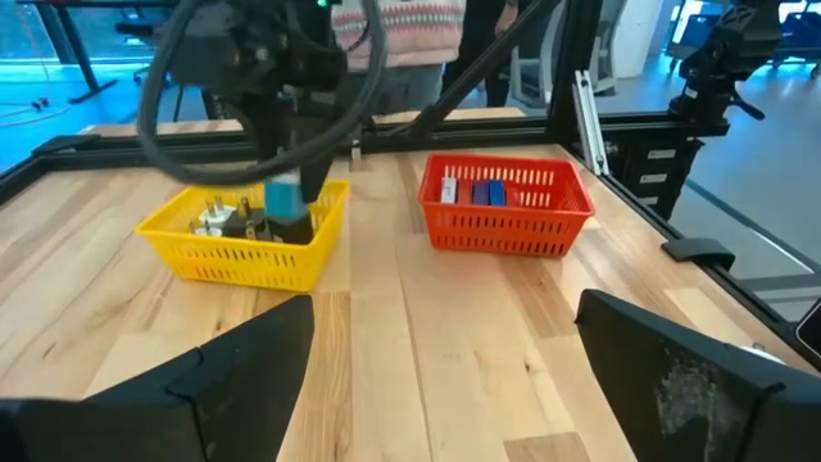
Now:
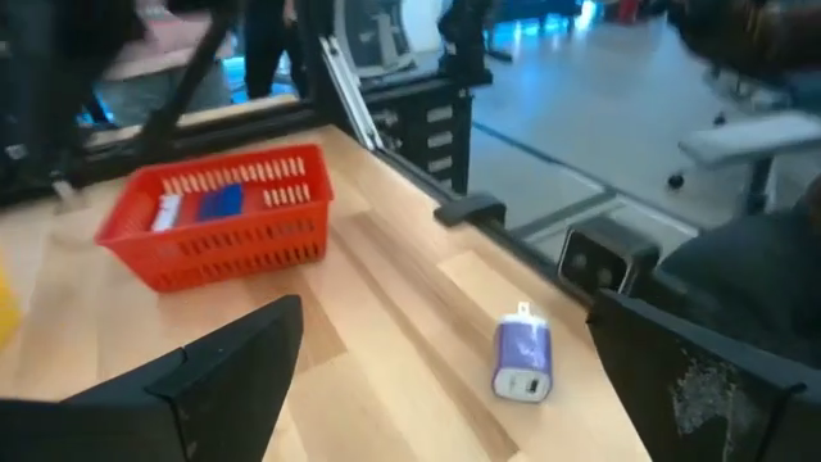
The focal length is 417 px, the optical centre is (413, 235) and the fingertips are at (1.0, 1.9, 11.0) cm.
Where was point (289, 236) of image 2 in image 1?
[541, 233]
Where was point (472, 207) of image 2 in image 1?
[701, 250]
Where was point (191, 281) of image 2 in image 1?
[459, 246]
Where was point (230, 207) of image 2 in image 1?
[494, 198]
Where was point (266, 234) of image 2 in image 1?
[523, 226]
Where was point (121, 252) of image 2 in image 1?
[426, 212]
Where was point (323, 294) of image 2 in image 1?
[562, 285]
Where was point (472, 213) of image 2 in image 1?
[701, 256]
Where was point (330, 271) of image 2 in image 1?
[566, 269]
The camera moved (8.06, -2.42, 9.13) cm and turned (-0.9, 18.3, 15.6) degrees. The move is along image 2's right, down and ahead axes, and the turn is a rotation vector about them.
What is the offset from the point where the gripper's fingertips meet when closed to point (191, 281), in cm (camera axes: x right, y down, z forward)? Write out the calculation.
Same point in image 1: (459, 246)
Lens distortion: small
Corrected for the turn = (459, 246) rotated by (0.9, -18.3, -15.6) degrees = (326, 245)
Disparity in x = 326 - 191 = 135 px
Pixels from centre = 326 - 413 = -87 px
Depth = (focal length · move right - pixels from centre · move ahead) / disparity = (417 · 8.06 - (-87) · 9.13) / 135 = (3361.02 - (-794.31)) / 135 = 4155.33 / 135 = 30.8 cm
Right of the camera = (x - centre x) · depth / focal length = (191 - 413) · 30.8 / 417 = -16.4 cm
Down from the camera = (y - centre y) · depth / focal length = (281 - 235) · 30.8 / 417 = 3.4 cm
From the fingertips = (right, down, depth) - fingertips = (-16.4, 3.4, 30.8) - (1.0, 1.9, 11.0) = (-17.4, 1.5, 19.8) cm
Between the fingers? no
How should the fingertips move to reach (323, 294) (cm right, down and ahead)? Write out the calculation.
Same point in image 1: (562, 285)
Lens distortion: small
Corrected for the turn = (562, 285) rotated by (0.9, -18.3, -15.6) degrees = (431, 254)
Disparity in x = 431 - 323 = 108 px
Pixels from centre = 431 - 413 = 18 px
Depth = (focal length · move right - pixels from centre · move ahead) / disparity = (417 · 8.06 - 18 · 9.13) / 108 = (3361.02 - 164.34) / 108 = 3196.68 / 108 = 29.6 cm
Right of the camera = (x - centre x) · depth / focal length = (323 - 413) · 29.6 / 417 = -6.4 cm
Down from the camera = (y - centre y) · depth / focal length = (294 - 235) · 29.6 / 417 = 4.2 cm
From the fingertips = (right, down, depth) - fingertips = (-6.4, 4.2, 29.6) - (1.0, 1.9, 11.0) = (-7.4, 2.3, 18.6) cm
Between the fingers? no
